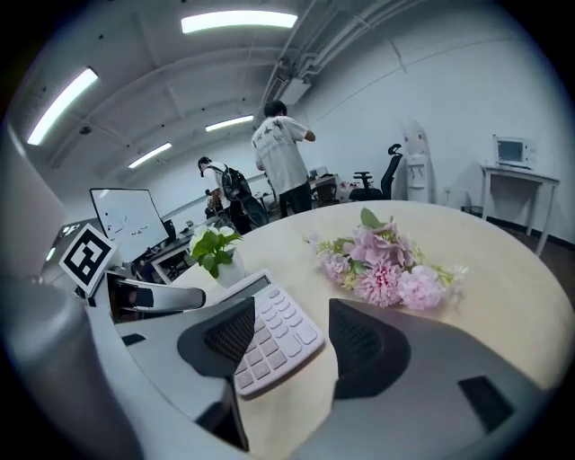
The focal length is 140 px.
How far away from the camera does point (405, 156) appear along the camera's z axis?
1.48 m

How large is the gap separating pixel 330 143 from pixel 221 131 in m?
3.33

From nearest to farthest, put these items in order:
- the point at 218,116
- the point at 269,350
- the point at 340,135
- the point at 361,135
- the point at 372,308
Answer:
the point at 372,308 → the point at 269,350 → the point at 361,135 → the point at 340,135 → the point at 218,116

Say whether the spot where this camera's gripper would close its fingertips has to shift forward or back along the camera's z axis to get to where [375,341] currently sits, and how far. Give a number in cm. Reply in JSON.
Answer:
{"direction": "back", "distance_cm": 6.1}

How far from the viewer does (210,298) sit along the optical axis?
0.875 ft

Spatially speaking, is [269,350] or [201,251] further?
[201,251]

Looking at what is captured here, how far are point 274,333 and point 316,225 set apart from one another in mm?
358

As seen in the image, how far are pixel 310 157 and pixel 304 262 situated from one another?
403.0cm

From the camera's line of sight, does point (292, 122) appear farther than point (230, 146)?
No

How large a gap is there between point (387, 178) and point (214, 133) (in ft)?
15.49

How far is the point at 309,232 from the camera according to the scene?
422 millimetres

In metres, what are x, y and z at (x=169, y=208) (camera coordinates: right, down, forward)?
(-3.864, -0.735, 3.486)

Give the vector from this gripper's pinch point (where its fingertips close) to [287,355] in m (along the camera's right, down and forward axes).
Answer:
(0.005, 0.081, 0.010)

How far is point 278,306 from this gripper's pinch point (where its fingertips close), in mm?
87

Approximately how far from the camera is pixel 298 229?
1.547 ft

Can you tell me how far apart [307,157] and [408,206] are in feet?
13.02

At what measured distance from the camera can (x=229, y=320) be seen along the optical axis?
6.3cm

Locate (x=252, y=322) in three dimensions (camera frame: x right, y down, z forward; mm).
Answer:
(-27, 65, 85)

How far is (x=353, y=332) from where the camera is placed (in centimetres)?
6.1

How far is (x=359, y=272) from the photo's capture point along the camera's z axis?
0.15 m

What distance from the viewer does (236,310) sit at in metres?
0.07

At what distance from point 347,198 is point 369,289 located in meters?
3.08

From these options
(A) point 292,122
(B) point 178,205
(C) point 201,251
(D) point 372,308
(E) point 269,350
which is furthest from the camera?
(B) point 178,205

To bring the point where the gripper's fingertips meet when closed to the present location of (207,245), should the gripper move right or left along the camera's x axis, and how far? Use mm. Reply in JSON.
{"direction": "left", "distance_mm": 156}

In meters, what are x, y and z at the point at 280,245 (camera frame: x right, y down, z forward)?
(-0.027, 0.042, 0.401)

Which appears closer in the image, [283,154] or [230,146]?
[283,154]

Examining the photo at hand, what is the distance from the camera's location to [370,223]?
0.14 meters
